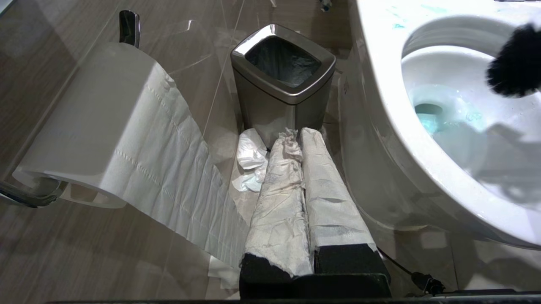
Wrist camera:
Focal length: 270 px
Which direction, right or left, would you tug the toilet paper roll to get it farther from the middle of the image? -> Left.
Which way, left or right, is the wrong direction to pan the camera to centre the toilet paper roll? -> Right.
